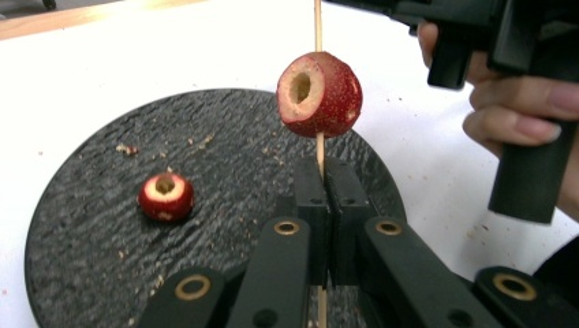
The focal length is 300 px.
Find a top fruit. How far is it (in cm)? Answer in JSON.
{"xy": [318, 85], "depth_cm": 8.1}
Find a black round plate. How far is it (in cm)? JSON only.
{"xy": [103, 254], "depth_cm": 15.0}
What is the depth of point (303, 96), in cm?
9.1
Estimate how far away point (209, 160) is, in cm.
20.8
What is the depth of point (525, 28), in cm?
11.2
